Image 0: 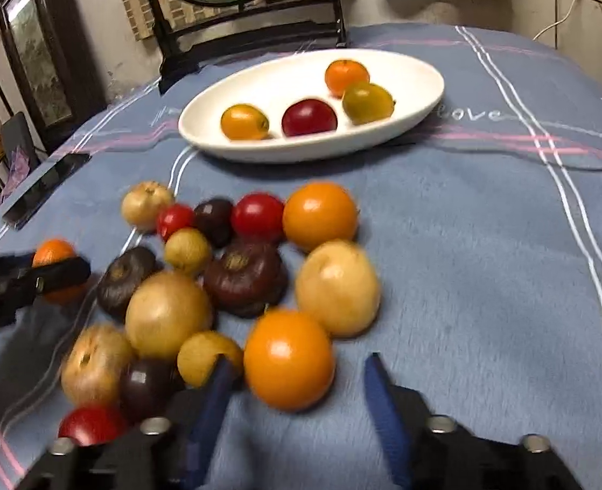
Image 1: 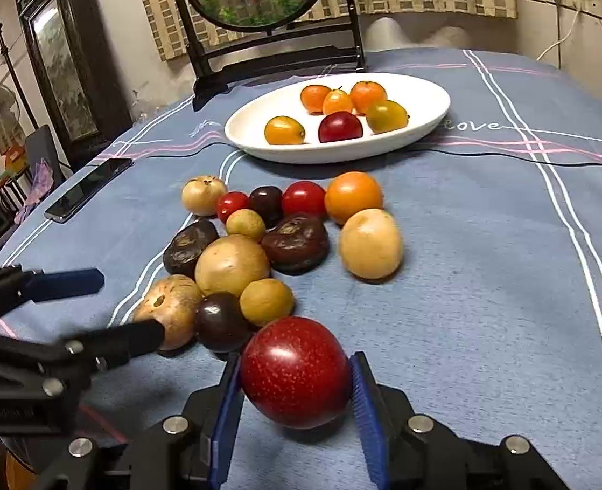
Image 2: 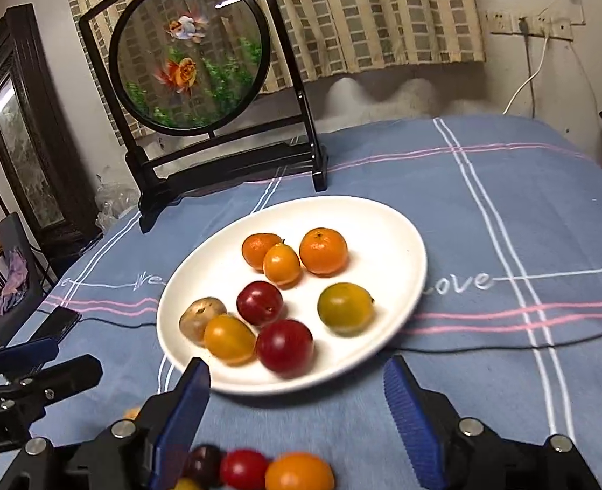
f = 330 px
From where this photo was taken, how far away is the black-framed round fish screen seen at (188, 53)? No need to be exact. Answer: 464 mm
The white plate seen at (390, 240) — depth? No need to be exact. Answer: 310 mm
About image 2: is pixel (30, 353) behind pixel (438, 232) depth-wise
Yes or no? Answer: No
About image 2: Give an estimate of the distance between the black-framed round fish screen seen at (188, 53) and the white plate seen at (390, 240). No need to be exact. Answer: 443 mm
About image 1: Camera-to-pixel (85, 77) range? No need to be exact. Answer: 1251 mm
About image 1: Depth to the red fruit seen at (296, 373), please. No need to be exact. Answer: 95 mm
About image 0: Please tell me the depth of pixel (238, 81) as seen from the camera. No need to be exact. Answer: 366 mm
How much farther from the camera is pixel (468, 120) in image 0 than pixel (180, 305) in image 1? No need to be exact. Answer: 83 mm
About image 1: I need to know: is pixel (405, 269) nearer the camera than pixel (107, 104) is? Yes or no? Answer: Yes
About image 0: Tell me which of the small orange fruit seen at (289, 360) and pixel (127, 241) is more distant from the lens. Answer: Pixel (127, 241)
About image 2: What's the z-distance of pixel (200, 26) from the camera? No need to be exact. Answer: 434 mm
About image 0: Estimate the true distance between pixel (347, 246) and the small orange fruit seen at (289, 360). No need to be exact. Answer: 52 mm
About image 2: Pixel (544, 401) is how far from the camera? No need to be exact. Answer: 151 mm
